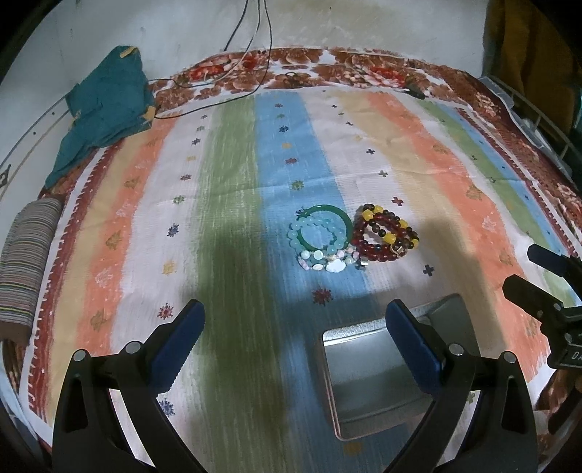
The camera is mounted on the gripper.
Question: Along the viewing direction, how far away is point 202,280?
A: 5 in
B: 3 in
C: 7 in
D: 10 in
Answer: D

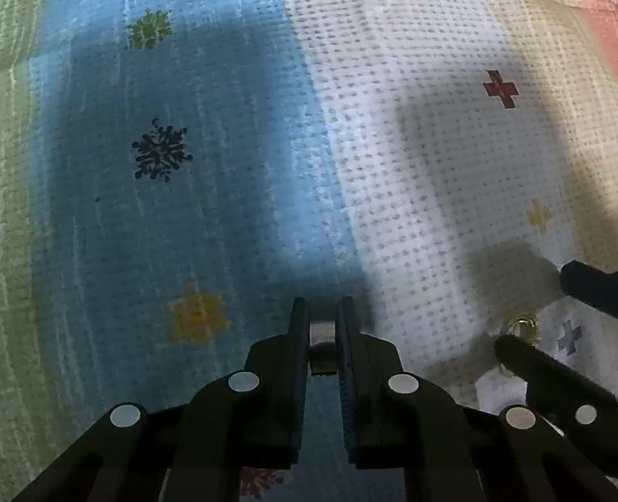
Question: Along the viewing direction, how far away is point 502,242?
A: 23 in
B: 11 in
C: 3 in
D: 5 in
Answer: D

